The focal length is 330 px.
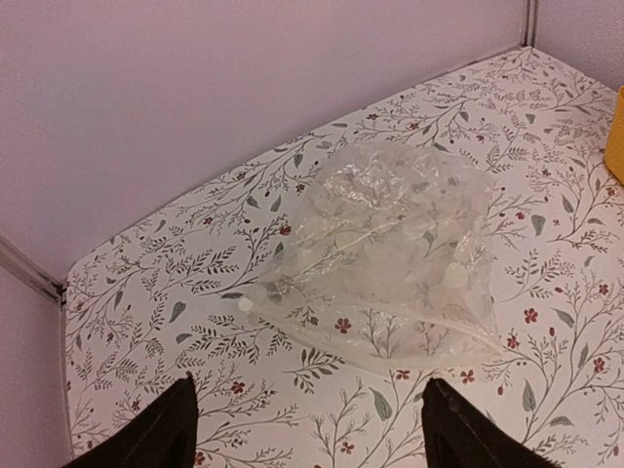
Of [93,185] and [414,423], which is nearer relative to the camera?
[414,423]

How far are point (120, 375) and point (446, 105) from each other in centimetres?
63.8

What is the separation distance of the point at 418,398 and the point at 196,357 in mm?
243

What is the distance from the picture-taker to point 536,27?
1.902 feet

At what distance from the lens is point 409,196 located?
16.18 inches

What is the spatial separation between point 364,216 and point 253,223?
148 mm

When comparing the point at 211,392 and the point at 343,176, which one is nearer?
the point at 211,392

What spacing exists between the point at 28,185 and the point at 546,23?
43.19 inches

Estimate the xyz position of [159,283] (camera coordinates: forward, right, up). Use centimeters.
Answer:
(42.6, -20.8, -7.4)

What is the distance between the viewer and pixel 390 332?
31.4 cm

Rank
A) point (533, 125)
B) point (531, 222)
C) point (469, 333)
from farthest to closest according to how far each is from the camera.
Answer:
1. point (533, 125)
2. point (531, 222)
3. point (469, 333)

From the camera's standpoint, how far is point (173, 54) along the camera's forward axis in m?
0.378

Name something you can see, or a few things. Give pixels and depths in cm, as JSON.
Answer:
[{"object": "zip-top bag", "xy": [390, 263], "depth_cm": 36.1}]

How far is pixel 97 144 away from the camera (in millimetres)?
406

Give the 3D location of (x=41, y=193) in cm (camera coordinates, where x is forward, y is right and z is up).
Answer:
(39.9, -41.5, 5.6)

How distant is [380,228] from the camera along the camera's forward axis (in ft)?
1.284

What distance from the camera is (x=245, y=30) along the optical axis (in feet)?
1.311

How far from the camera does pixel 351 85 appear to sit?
534 millimetres
